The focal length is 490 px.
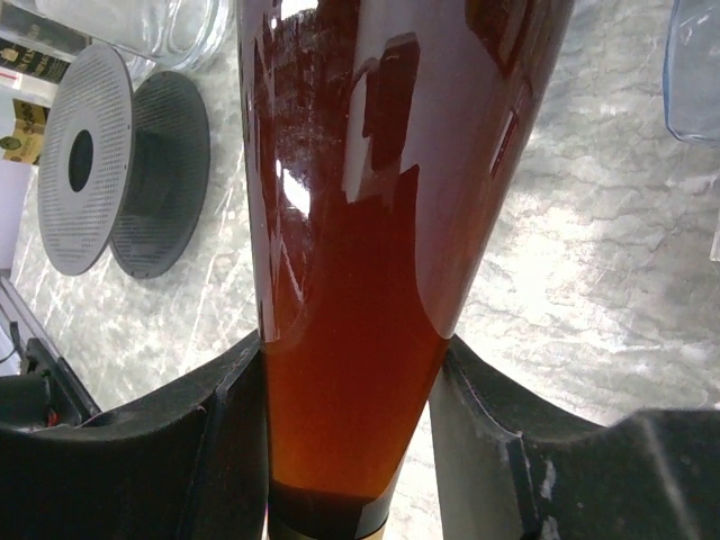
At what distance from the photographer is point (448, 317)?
103 mm

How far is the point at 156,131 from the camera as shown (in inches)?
18.50

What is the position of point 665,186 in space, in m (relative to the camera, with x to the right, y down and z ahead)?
(0.125, -0.034, 0.194)

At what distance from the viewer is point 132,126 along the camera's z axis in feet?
1.190

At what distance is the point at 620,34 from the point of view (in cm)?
20.8

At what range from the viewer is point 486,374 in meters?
0.097

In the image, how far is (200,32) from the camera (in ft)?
1.363

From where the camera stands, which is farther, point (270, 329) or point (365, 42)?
point (270, 329)

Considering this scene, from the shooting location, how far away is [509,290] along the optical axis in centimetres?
23.4

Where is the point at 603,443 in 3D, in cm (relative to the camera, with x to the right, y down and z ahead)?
(2.0, 1.4, 3.8)

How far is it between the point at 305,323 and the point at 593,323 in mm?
158

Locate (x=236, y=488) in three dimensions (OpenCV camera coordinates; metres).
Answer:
(-0.023, 0.042, 0.093)

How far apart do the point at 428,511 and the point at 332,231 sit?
0.219 m

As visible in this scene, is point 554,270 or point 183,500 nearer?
point 183,500

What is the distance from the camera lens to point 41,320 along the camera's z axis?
0.653 meters

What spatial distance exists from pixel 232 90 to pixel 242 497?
1.199 ft

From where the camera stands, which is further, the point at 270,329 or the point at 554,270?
the point at 554,270

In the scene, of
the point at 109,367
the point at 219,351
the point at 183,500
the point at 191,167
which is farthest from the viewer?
the point at 109,367

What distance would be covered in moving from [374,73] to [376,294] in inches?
1.54

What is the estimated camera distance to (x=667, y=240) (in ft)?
0.630

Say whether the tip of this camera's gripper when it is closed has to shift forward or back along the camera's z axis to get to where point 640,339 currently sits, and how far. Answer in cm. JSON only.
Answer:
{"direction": "forward", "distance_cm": 4.7}

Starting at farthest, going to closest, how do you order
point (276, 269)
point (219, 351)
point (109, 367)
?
1. point (109, 367)
2. point (219, 351)
3. point (276, 269)

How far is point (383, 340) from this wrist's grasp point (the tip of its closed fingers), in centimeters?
5.2

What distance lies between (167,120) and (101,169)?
0.303ft

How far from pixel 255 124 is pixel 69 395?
580 millimetres

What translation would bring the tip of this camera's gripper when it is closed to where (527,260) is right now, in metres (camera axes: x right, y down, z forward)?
(0.080, -0.023, 0.080)

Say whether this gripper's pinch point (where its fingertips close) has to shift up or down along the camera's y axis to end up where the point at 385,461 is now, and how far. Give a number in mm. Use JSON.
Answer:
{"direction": "down", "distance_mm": 28}
